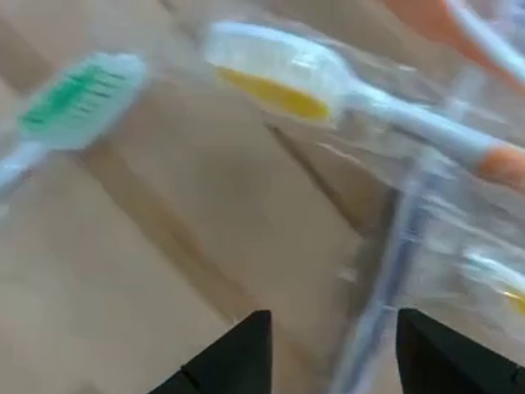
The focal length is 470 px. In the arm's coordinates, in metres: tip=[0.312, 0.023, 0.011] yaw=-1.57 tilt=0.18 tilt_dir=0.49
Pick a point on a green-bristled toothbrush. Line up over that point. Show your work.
Green-bristled toothbrush: pixel (78, 106)
Where the gripper would land: (343, 309)
Error right in the picture ≈ -0.064 m
Error up in the picture ≈ 0.052 m
Picture right, in the arm's axes = (cos(yaw), sin(yaw)) = (cos(-1.57), sin(-1.57)) = (0.001, -1.000)
Picture up, in the arm's axes = (-sin(yaw), cos(yaw)) = (1.000, 0.001)
Move = error right * picture right + error up * picture up = -0.064 * (0.001, -1.000) + 0.052 * (1.000, 0.001) = (0.052, 0.064) m
New position = tip + move = (0.312, 0.023) + (0.052, 0.064) = (0.364, 0.087) m
Distance to move = sqrt(0.052^2 + 0.064^2) = 0.082 m
Lined up before moving (within 0.02 m)? 0.082 >= 0.02, so no
